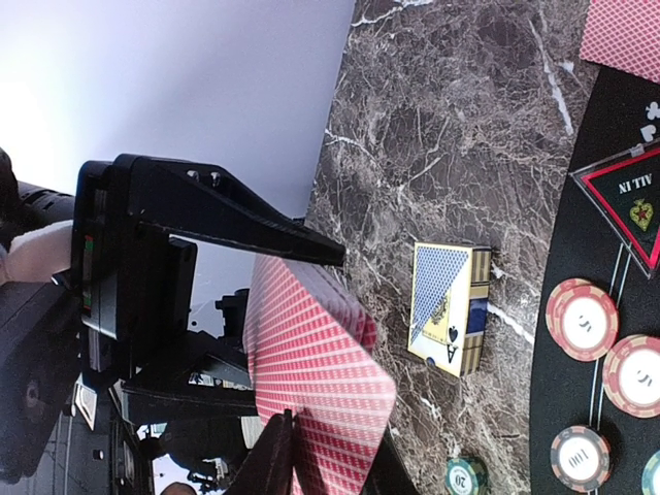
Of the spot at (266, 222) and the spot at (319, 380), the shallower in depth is the spot at (319, 380).
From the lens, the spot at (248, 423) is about 71.5 cm away.
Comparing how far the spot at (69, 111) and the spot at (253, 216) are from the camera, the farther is the spot at (69, 111).
